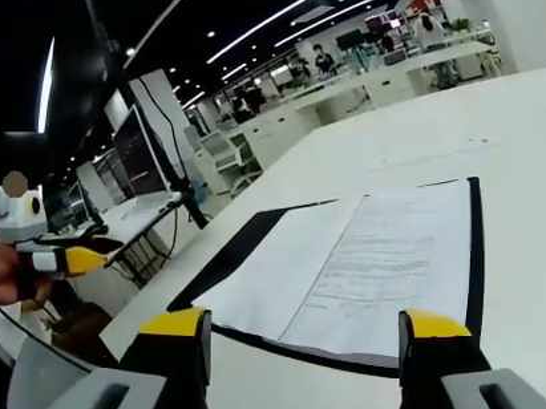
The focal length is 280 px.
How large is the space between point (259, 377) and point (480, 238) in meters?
0.290

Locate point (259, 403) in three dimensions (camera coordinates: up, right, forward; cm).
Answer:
(-19.6, -1.8, 22.7)

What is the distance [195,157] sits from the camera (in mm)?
3768

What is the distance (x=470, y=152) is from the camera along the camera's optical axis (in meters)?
0.423

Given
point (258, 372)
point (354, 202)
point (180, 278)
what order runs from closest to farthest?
1. point (258, 372)
2. point (354, 202)
3. point (180, 278)

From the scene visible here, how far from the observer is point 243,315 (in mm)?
353

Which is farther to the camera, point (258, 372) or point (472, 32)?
point (472, 32)

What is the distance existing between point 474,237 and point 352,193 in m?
0.280

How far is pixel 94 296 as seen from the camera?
4.946 feet

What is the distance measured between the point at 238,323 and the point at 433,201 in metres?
0.318

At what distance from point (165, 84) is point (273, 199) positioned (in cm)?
493.2

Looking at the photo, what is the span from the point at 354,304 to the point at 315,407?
117 millimetres

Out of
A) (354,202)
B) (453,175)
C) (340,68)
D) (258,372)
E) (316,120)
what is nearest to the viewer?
(258,372)

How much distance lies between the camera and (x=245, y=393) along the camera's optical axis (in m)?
0.245

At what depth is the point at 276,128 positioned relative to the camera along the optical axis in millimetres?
2841

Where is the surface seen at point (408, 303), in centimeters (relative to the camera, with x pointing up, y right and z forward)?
(-9.7, 12.8, 23.5)

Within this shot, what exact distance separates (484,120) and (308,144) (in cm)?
68.1

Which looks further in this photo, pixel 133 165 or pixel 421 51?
pixel 421 51

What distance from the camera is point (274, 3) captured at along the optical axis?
4218mm

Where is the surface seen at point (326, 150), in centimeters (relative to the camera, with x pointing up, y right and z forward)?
(17.1, 16.8, 87.2)

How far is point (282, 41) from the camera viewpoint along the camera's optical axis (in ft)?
17.790

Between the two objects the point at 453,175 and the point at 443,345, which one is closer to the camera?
the point at 443,345

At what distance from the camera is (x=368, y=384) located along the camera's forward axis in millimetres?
195
